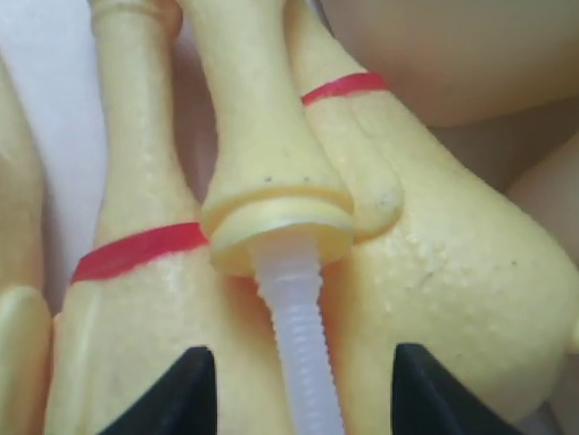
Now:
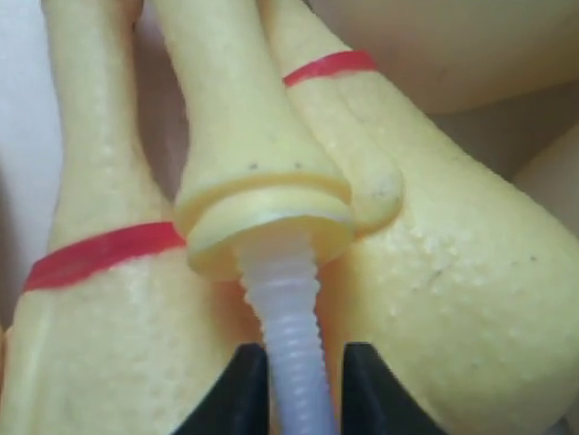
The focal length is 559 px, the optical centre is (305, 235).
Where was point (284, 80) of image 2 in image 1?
[303, 99]
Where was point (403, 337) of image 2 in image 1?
[398, 329]
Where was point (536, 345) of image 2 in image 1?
[514, 339]
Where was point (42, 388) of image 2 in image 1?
[92, 362]
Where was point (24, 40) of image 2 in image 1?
[71, 54]
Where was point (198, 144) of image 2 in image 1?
[226, 160]
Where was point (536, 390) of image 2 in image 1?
[513, 378]
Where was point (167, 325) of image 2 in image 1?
[197, 312]
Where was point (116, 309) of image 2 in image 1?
[154, 297]
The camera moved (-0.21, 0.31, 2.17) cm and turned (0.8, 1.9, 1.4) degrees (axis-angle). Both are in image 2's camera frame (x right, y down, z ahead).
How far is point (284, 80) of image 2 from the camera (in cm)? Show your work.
Match in image 1: (303, 99)
Lens distortion: small
Corrected for the turn = (303, 99) rotated by (-0.8, -1.9, -1.4) degrees = (281, 107)
Shift in y = 107 - 80 = 27 px
Pixels from centre = 107 - 235 = -128 px
Depth = (focal length * move down - pixels from centre * move ahead) / shift = (559 * 0.31 - (-128) * 2.17) / 27 = (173.29 - (-277.76)) / 27 = 451.05 / 27 = 16.7 cm
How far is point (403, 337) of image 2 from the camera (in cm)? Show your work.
Match in image 1: (398, 329)
Lens distortion: small
Corrected for the turn = (398, 329) rotated by (-0.8, -1.9, -1.4) degrees = (382, 334)
Shift in x = 382 - 403 = -21 px
Pixels from centre = 382 - 305 = 77 px
Depth = (focal length * move right - pixels from centre * move ahead) / shift = (559 * (-0.21) - 77 * 2.17) / (-21) = (-117.39 - 167.09) / (-21) = -284.48 / (-21) = 13.5 cm
